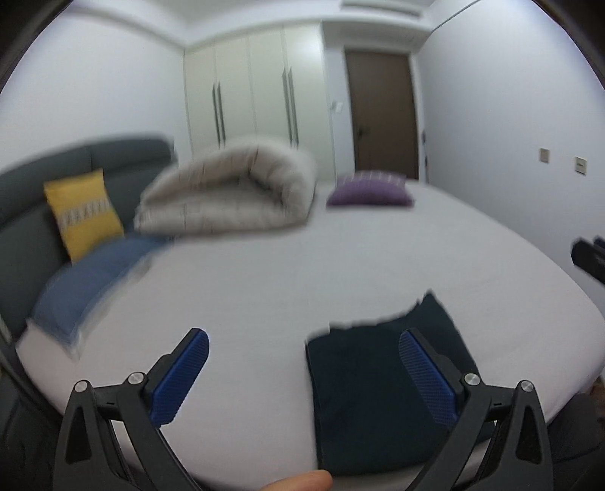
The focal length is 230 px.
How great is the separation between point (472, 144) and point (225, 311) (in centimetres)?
238.9

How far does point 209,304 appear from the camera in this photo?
0.511m

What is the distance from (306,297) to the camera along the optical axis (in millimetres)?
507

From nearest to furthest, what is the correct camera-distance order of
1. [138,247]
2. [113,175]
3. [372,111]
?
[138,247], [113,175], [372,111]

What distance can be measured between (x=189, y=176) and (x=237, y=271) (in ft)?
1.762

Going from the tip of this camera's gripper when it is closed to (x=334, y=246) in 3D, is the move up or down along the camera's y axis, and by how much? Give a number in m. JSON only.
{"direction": "up", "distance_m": 0.079}

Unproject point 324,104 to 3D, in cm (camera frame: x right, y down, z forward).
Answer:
(21.1, -158.3, 195.1)

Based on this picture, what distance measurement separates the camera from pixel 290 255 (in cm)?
69.3

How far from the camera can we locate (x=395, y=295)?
1.557 feet

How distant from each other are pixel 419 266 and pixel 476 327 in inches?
9.89

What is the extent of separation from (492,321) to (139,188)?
173.0 centimetres

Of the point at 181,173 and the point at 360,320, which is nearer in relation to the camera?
the point at 360,320

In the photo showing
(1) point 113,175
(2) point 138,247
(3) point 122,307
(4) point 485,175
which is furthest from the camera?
(4) point 485,175

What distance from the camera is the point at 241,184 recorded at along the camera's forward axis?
2.941 feet

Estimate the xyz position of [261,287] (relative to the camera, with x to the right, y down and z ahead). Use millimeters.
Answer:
(-103, 68, 557)

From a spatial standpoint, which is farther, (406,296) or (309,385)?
(406,296)

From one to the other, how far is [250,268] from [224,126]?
7.112ft

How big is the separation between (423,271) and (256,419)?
0.502m

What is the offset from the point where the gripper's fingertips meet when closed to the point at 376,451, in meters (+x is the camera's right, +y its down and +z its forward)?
(0.087, 0.194, 0.065)

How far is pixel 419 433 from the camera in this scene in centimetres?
20.4

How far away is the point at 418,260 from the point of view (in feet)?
1.934

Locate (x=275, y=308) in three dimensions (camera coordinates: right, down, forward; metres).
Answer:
(-0.060, 0.103, 0.483)

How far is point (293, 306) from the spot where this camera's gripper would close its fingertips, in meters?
0.361

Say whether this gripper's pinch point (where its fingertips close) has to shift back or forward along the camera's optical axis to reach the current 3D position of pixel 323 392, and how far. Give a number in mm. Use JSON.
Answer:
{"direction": "forward", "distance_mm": 159}

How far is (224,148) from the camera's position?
0.805 metres

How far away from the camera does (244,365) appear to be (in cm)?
35.3

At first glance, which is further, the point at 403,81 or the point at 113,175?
the point at 403,81
